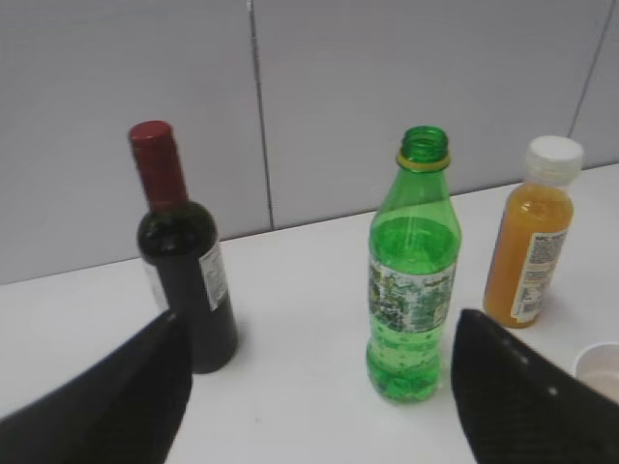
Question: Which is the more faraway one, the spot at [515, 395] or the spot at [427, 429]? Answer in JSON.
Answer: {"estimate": "spot at [427, 429]"}

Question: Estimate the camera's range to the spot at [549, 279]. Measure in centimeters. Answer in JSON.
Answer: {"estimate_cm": 40.7}

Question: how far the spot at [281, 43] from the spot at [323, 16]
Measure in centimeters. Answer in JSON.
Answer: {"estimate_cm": 4.5}

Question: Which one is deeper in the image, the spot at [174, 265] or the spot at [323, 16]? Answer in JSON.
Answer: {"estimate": "spot at [323, 16]"}

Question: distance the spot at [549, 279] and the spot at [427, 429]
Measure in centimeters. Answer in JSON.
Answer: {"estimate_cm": 16.4}

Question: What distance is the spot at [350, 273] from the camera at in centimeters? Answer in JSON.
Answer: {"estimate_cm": 49.4}

